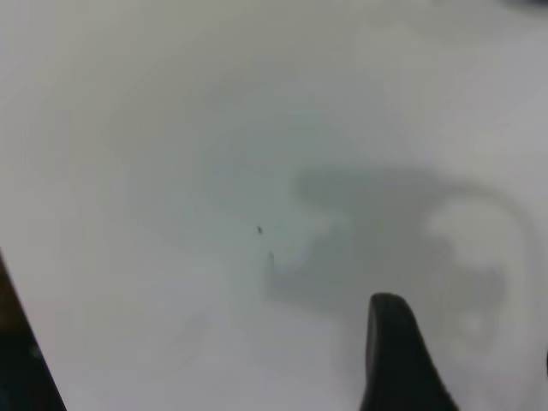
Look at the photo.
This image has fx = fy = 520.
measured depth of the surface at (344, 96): 38.5 centimetres
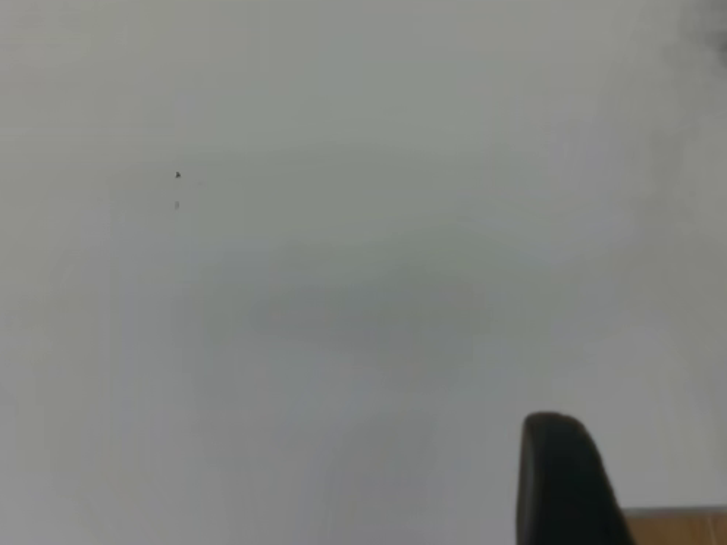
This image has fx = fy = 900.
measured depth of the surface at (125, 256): 52.7 centimetres
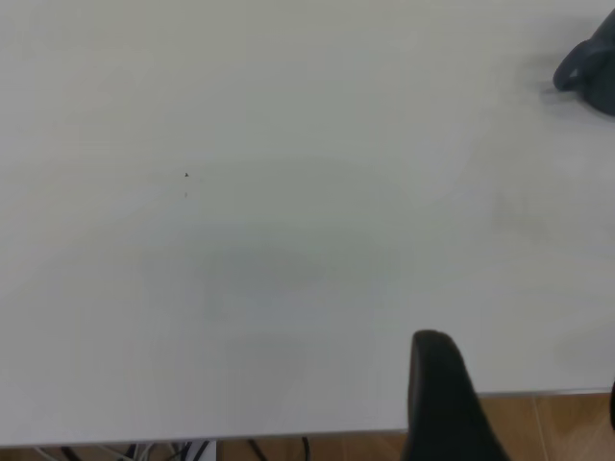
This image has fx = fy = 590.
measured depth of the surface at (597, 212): 53.3 centimetres
